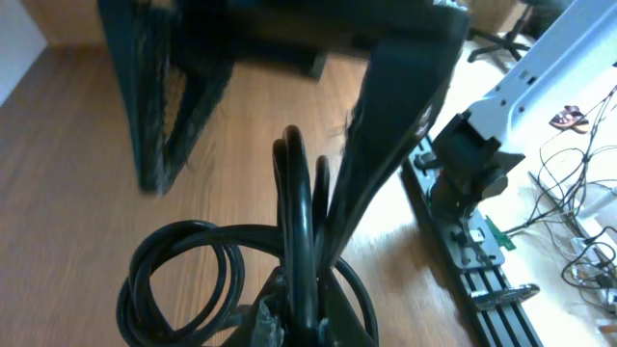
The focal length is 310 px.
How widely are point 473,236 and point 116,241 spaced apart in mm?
492

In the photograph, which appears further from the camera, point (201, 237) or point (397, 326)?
point (397, 326)

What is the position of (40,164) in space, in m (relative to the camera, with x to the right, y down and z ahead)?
(-0.447, -0.016, 0.517)

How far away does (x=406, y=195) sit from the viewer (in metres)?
0.50

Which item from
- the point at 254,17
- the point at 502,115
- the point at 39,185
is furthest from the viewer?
the point at 39,185

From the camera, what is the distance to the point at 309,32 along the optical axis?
0.10 meters

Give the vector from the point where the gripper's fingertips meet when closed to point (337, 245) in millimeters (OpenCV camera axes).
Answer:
(11, -9, 12)

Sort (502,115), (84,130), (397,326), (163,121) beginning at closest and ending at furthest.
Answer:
(163,121), (502,115), (397,326), (84,130)

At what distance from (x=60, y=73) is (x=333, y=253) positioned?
0.83 meters

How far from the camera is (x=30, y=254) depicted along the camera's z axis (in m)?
0.42

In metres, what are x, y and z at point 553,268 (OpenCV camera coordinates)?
(0.949, 0.366, 1.200)

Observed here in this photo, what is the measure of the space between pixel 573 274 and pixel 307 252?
1532 mm

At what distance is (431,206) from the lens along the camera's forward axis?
0.45 metres

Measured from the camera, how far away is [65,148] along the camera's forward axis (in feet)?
1.77

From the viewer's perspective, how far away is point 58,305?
15.00 inches

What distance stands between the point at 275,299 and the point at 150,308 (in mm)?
146

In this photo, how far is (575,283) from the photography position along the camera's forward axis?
45.73 inches

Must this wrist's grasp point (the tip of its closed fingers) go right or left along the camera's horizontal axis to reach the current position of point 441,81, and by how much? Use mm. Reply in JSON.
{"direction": "right", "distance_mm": 35}

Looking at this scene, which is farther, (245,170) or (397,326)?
(245,170)

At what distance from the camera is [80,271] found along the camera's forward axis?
16.06 inches

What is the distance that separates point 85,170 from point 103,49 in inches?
15.30

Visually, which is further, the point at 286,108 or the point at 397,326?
the point at 286,108

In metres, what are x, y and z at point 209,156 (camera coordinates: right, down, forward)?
(-0.170, -0.030, 0.537)

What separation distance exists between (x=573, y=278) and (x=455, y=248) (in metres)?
1.15

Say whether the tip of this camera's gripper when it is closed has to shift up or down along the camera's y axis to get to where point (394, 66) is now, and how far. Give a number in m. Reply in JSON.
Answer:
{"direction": "up", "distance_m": 0.063}

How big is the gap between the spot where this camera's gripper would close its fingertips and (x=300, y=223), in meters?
0.02

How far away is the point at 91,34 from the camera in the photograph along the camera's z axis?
0.75 m
